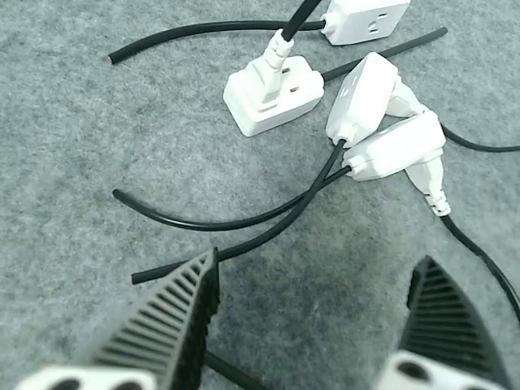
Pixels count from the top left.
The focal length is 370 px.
Q1. Looking at the white two-prong plug at [277, 88], how wide is it in centimeters?
A1. 5.2 cm

Q2. What distance separates the white two-prong plug at [277, 88] from the camera in centimeters?
A2. 17.5 cm

Q3. What depth would a depth sensor at the camera report for the white block-shaped outlet socket at [354, 20] in centimeters?
A3. 22.1 cm

